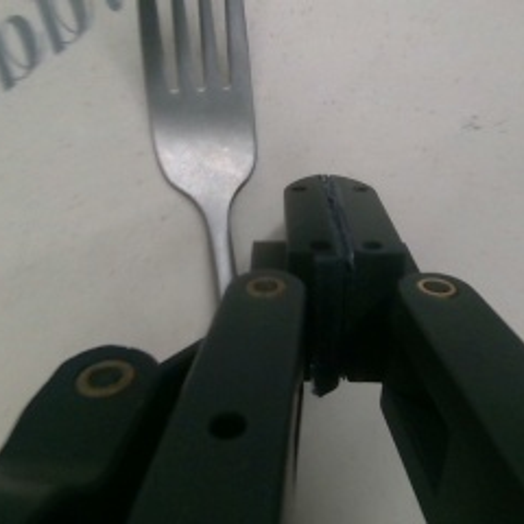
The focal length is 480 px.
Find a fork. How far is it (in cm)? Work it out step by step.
Pixel: (201, 121)
Edge pixels: (157, 151), (256, 140)
Size in the image = √((256 − 157)² + (151 − 140)²) = 100 px
True size ≈ 2.3 cm
Distance from the camera = focal length × true size / size in the image = 480 × 2.3 / 100 = 11.0 cm
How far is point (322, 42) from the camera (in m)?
0.12
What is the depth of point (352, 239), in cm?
8.6
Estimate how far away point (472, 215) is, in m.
0.12
